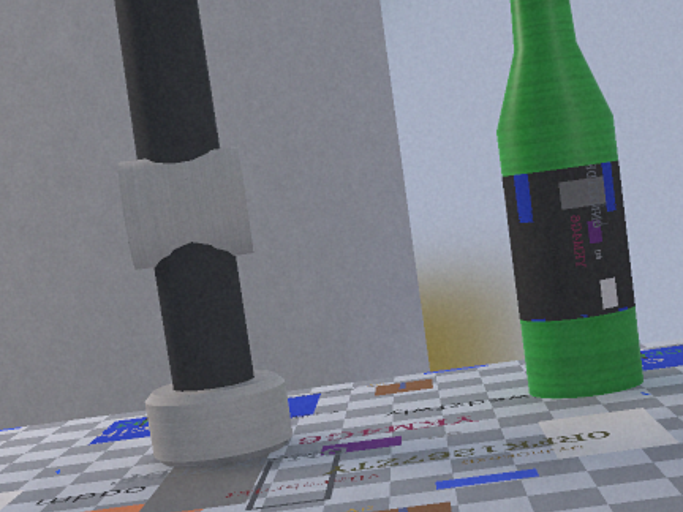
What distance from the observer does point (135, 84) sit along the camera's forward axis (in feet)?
2.057

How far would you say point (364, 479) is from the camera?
0.531 meters

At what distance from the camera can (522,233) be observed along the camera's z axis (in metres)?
0.651

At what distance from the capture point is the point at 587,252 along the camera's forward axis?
2.092 feet

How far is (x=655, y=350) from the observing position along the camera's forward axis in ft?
2.486

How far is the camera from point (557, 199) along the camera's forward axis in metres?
0.637

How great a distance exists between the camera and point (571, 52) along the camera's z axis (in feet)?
2.123
